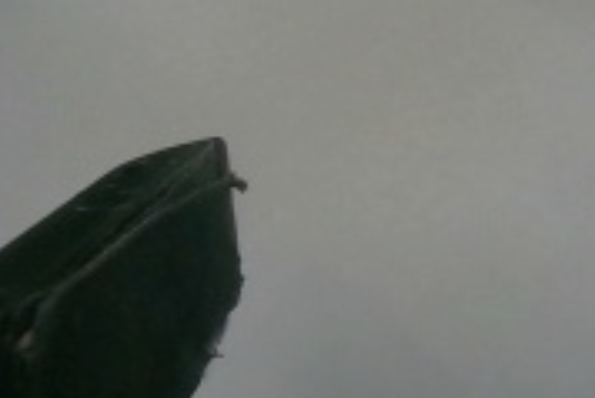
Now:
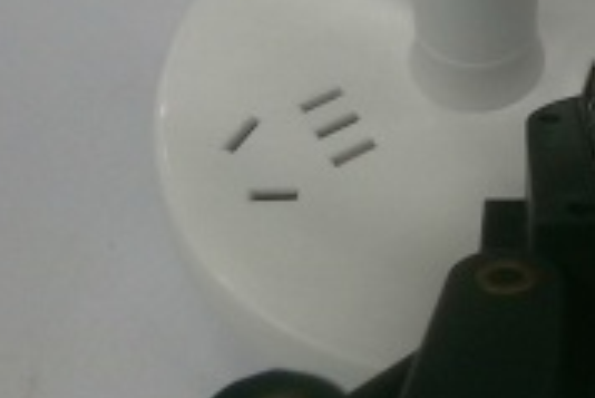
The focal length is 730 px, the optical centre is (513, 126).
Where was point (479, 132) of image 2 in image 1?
out of view
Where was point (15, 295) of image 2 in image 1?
out of view
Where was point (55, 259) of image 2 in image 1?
out of view
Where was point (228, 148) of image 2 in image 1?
out of view
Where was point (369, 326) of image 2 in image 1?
out of view
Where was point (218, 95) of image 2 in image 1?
out of view
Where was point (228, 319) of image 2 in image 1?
out of view
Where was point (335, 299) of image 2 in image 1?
out of view
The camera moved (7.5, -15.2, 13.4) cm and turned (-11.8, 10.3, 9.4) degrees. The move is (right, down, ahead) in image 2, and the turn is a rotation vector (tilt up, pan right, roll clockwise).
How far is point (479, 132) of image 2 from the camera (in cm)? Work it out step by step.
Same point in image 1: out of view, so can't triangulate
Depth ≈ 12.4 cm
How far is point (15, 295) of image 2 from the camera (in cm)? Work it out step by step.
Same point in image 1: out of view, so can't triangulate
Depth ≈ 13.7 cm
